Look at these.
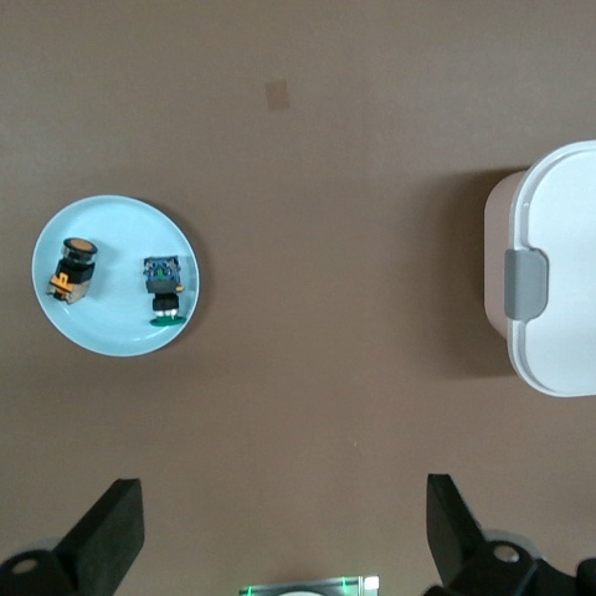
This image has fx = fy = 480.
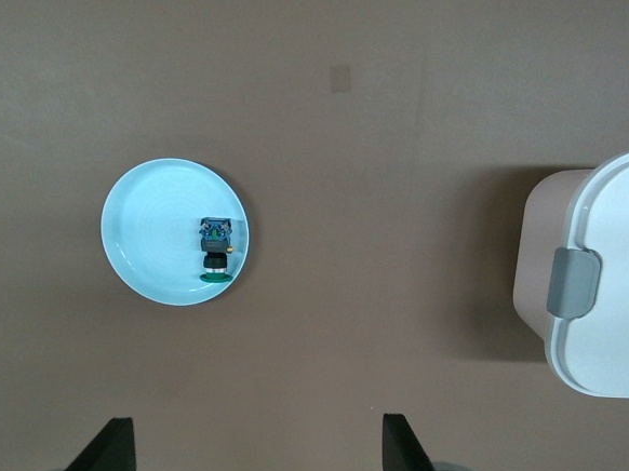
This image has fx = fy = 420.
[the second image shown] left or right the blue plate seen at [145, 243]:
Left
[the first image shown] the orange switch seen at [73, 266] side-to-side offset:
25 cm to the left
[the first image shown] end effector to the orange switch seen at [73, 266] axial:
36 cm
